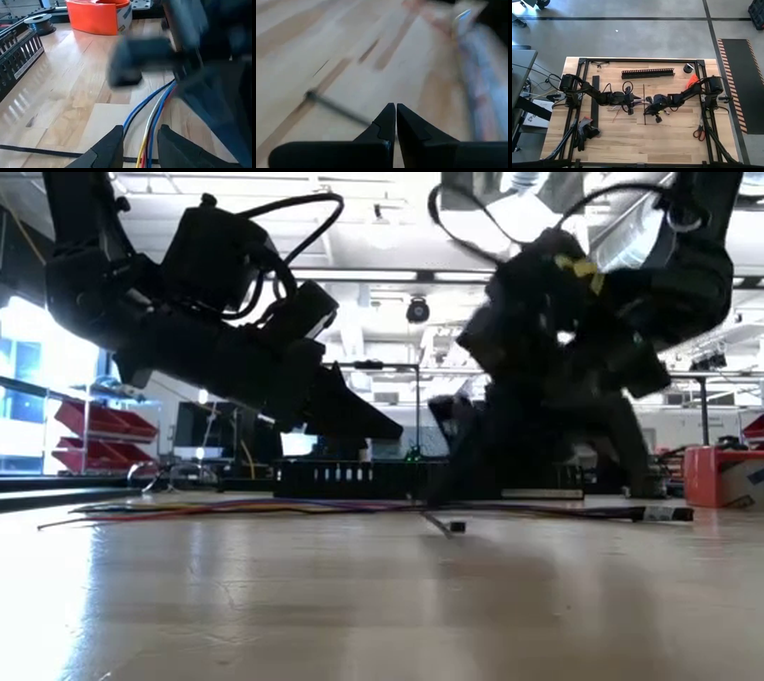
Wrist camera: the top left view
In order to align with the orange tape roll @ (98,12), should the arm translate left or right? Left.
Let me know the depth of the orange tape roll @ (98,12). 39.2cm.
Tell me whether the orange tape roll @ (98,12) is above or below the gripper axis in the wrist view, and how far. 10.3cm up.
